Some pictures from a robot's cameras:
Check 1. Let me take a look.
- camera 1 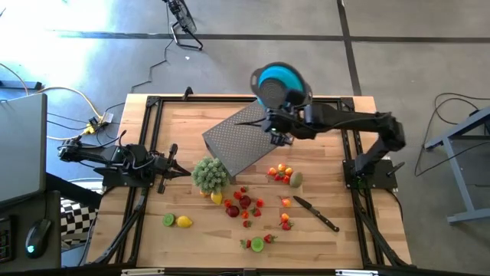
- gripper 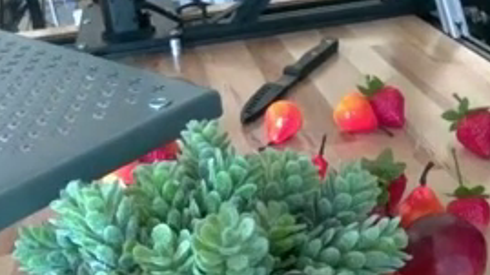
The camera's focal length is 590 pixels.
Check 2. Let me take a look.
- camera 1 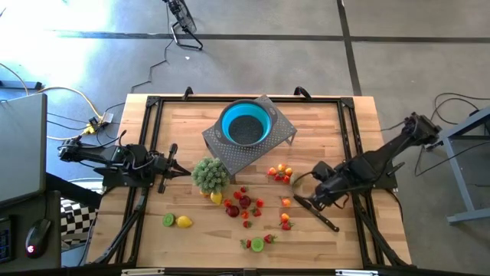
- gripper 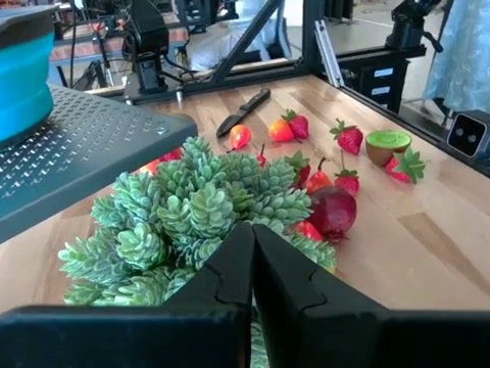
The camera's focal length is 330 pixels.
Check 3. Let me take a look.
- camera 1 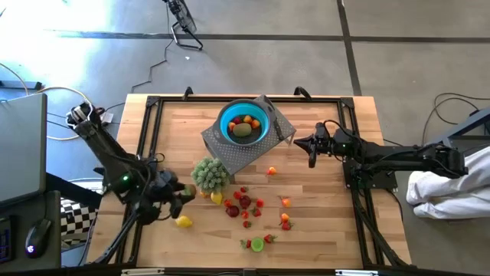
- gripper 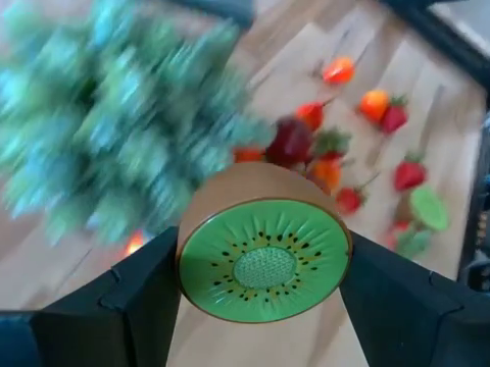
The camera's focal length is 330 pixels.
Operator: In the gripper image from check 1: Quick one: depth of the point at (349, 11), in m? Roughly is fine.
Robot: about 0.85 meters
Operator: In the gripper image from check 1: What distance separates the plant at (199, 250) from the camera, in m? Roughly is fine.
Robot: about 0.15 meters
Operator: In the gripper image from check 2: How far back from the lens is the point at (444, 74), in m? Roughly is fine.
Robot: about 2.83 meters
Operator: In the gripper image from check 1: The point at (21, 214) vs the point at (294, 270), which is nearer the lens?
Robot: the point at (294, 270)
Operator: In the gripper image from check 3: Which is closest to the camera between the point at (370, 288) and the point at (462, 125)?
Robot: the point at (370, 288)
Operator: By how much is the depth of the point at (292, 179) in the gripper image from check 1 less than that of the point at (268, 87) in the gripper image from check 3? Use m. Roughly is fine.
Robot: 0.21 meters
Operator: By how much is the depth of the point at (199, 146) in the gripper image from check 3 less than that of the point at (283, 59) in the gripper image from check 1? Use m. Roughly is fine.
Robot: 0.58 meters
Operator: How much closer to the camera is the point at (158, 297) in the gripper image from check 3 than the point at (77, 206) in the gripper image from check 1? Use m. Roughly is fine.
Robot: 0.11 meters
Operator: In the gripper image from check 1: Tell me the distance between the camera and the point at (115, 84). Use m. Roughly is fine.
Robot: about 0.28 meters
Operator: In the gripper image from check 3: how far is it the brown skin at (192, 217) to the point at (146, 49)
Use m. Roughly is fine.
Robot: about 0.11 meters
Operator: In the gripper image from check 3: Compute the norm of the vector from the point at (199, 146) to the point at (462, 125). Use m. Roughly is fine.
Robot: about 0.60 meters
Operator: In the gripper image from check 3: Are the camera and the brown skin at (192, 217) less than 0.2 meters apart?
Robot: yes
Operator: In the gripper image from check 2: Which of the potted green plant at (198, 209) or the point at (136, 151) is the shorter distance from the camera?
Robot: the potted green plant at (198, 209)
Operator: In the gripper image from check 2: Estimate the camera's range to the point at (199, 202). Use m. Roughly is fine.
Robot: about 0.15 meters
